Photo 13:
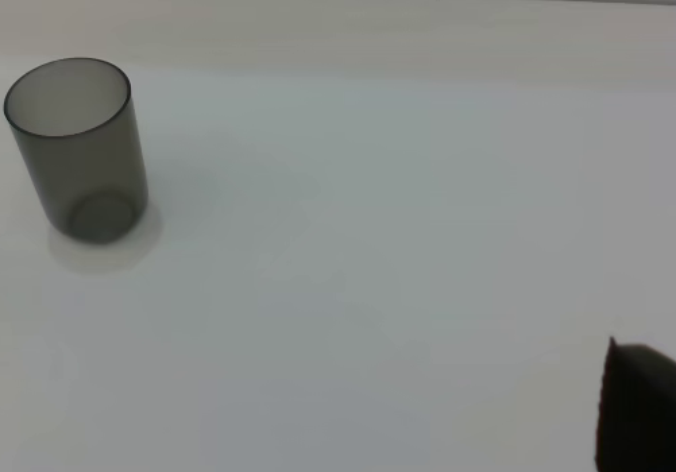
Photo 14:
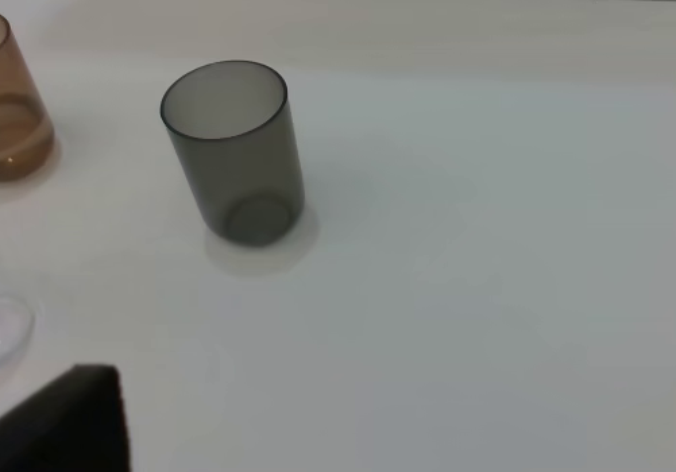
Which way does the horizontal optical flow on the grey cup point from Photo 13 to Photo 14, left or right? right
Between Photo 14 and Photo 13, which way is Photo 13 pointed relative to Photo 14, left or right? right
